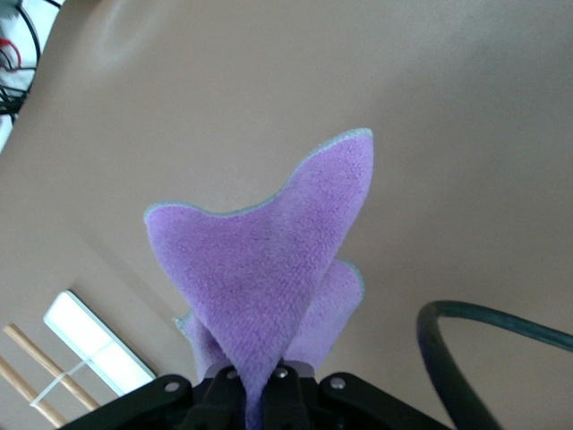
Q: How far would I have to move to get from the surface at (473, 198) to the towel at (269, 241) in a straight line? (Unit: cm) Answer in JSON.
A: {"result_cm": 34}
Q: distance the surface at (542, 186) and the surface at (466, 252)
(Unit: cm) Answer in JSON.
A: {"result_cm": 11}
Q: What's the spatial distance between the surface at (275, 203) and the surface at (107, 181)? (Unit: cm) Answer in JSON.
A: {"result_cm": 48}
Q: Under 7 centimetres from the camera, the towel at (269, 241)? Answer in JSON.
A: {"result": false}
